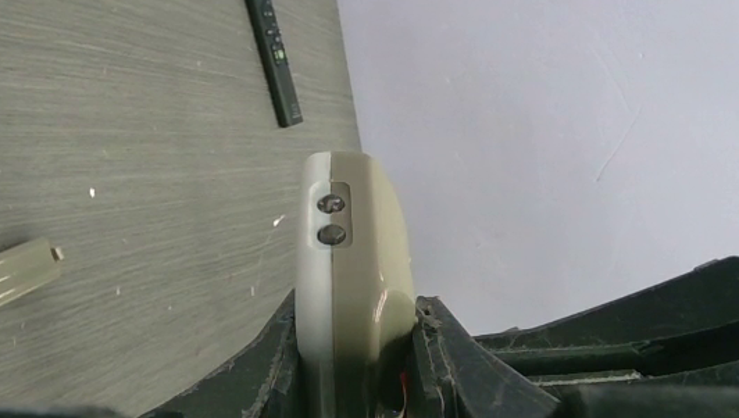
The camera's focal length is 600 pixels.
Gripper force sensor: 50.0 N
which of the tan remote at x=346, y=240 and the point at x=596, y=11 does the camera see from farther away
=> The point at x=596, y=11
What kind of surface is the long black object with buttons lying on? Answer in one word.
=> Table
What is the distance between the camera and the point at x=495, y=196? Roughly is fine.
=> 835 millimeters
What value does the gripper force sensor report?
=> The gripper force sensor reports 50.0 N.
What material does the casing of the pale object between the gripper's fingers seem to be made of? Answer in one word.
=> Plastic
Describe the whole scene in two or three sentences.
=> A dark gripper is holding a beige handheld device with two small round lenses on its end. Below it is a greyish wood-grain surface with a black remote near the top and part of another pale object at the left edge. A plain pale area fills the right side of the view.
Say the depth of the point at x=210, y=295. Roughly is fine.
=> 463 millimeters
